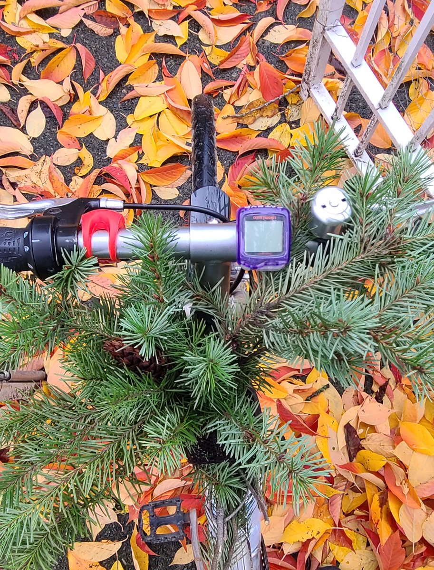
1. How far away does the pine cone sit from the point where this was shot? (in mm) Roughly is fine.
500 millimetres
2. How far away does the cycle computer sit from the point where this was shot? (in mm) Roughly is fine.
473 millimetres
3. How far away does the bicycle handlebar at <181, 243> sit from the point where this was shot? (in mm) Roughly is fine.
484 millimetres
